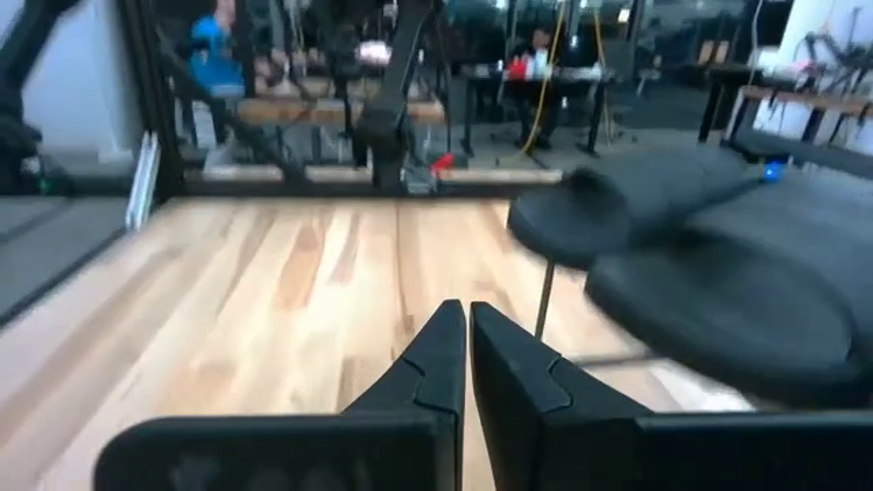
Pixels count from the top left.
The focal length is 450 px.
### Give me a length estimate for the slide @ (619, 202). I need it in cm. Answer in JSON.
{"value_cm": 12.8}

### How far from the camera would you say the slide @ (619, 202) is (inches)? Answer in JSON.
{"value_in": 9.4}

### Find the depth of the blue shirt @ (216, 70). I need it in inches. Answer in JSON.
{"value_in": 77.9}

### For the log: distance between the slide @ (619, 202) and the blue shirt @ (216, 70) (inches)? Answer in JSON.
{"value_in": 85.8}

